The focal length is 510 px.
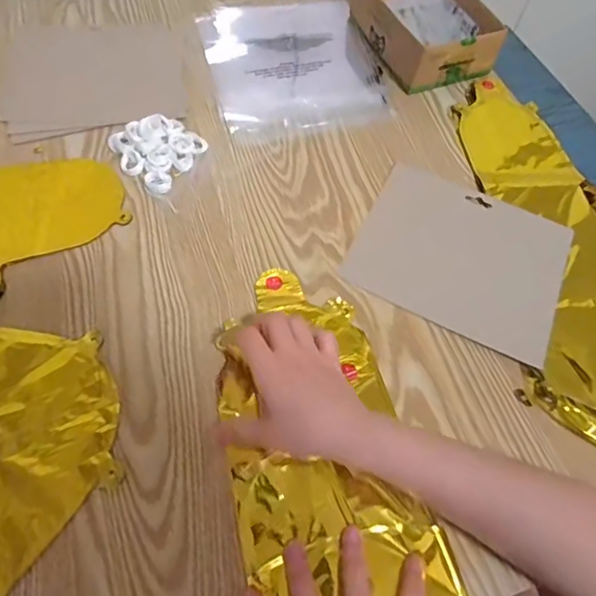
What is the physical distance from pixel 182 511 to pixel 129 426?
7.3 cm

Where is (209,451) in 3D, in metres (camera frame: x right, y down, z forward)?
(-0.067, 0.111, 0.415)

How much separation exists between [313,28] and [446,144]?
26.1cm

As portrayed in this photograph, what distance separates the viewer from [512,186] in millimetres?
556

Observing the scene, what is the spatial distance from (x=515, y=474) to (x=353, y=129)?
38.9 cm

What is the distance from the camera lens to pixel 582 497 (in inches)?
13.89

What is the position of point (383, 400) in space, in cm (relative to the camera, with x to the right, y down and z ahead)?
(6.9, 7.9, 44.1)

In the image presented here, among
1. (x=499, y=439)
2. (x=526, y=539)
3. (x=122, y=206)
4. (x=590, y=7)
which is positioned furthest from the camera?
(x=590, y=7)

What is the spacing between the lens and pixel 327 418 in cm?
38.1

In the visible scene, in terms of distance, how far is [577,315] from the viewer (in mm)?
479

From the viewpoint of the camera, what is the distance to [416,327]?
476 millimetres

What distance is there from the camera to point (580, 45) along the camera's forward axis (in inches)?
39.89

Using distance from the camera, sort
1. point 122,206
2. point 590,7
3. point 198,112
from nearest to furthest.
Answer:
point 122,206
point 198,112
point 590,7

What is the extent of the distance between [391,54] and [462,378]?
0.407 meters

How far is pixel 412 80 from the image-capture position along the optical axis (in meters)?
0.601

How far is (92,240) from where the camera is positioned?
48.5 centimetres

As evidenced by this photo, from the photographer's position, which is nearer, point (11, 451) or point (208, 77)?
point (11, 451)

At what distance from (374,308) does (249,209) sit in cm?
15.9

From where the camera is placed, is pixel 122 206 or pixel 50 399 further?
pixel 122 206

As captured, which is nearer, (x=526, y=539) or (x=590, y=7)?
(x=526, y=539)

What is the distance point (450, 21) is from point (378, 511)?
595 mm

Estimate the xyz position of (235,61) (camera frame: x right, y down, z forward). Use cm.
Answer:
(-8.0, -30.5, 61.4)

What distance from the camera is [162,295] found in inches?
18.41
